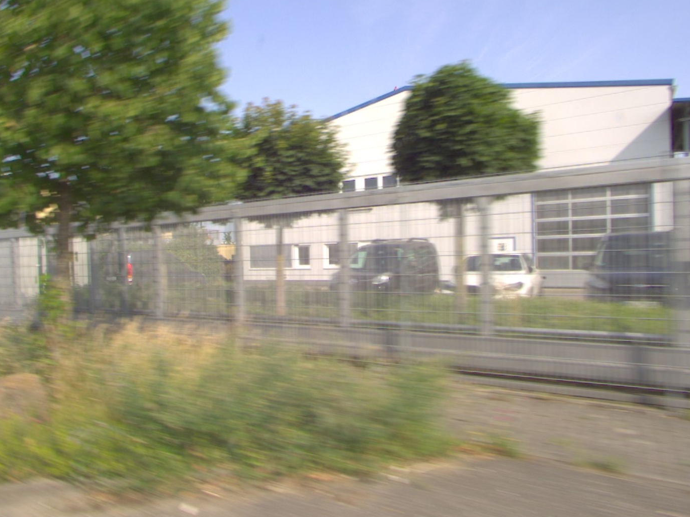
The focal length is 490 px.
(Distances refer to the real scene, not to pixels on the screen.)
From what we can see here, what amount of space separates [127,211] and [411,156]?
4164 millimetres

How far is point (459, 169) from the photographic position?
6.94m

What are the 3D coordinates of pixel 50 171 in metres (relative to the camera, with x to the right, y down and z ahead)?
(-2.60, -0.74, 4.17)

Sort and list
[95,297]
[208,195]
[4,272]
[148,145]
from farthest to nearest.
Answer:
[4,272], [95,297], [208,195], [148,145]

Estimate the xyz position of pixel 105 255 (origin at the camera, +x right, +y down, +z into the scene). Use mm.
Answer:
(-4340, -42, 8650)

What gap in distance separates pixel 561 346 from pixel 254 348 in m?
4.11

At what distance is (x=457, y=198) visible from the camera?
5654 mm

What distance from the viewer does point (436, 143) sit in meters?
7.01

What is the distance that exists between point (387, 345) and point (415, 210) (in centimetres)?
160

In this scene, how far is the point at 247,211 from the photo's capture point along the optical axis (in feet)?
23.0

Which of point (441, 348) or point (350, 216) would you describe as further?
point (350, 216)

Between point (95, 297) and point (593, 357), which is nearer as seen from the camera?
point (593, 357)

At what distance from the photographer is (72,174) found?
4.26 metres

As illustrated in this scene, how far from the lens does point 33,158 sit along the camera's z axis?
4.03 metres

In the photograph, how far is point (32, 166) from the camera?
182 inches

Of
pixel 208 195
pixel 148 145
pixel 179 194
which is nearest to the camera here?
pixel 148 145

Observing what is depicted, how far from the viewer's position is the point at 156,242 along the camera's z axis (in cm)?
794

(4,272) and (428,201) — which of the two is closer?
(428,201)

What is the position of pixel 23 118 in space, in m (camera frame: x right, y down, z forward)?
(-2.42, -1.01, 3.54)

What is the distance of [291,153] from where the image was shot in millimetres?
8046

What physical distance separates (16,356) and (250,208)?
3466 mm

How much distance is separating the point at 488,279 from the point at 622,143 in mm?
17155

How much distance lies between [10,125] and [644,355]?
5678 millimetres
